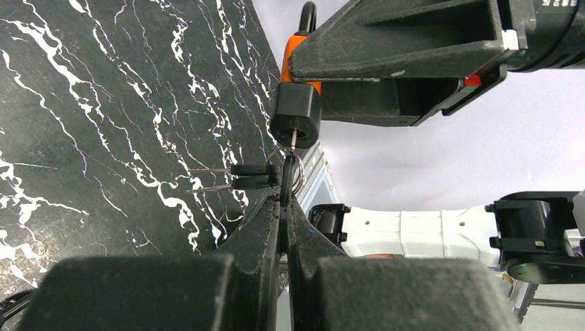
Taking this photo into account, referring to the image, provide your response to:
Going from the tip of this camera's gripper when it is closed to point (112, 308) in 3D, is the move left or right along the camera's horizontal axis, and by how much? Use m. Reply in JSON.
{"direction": "left", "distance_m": 0.016}

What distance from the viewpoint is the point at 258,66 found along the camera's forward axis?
56.9cm

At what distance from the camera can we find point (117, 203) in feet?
1.03

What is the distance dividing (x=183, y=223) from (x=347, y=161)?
1.529ft

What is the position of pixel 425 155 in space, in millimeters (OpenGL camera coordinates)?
(305, 28, -652)

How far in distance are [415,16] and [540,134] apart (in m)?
0.59

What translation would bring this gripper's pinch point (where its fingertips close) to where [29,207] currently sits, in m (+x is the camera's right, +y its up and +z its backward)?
(-0.216, -0.015, -0.100)

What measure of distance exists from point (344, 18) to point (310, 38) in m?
0.02

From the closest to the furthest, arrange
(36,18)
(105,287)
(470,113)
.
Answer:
1. (105,287)
2. (36,18)
3. (470,113)

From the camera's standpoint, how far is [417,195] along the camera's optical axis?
718mm

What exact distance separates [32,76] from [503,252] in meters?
0.51

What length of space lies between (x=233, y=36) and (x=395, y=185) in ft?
1.62

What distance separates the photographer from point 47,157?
0.27 m

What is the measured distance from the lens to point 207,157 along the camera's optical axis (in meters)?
0.43

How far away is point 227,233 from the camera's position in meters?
0.45

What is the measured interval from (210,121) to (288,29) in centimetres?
28.9

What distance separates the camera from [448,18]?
4.89 inches

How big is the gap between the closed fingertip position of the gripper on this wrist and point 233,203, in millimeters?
329

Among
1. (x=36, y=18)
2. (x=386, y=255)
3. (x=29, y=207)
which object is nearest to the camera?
(x=29, y=207)

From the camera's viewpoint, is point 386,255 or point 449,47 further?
point 386,255

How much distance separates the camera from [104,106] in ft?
1.02

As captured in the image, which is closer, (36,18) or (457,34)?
(457,34)

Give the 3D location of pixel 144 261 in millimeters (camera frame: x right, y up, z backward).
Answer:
(-16, -11, -34)

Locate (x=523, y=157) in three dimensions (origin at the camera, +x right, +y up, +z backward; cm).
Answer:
(46.3, 2.1, -57.7)

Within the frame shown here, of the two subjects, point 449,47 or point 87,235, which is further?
point 87,235

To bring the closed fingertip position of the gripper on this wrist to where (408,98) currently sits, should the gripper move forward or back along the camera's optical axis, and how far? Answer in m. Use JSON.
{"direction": "forward", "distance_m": 0.027}

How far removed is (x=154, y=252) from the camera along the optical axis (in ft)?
1.12
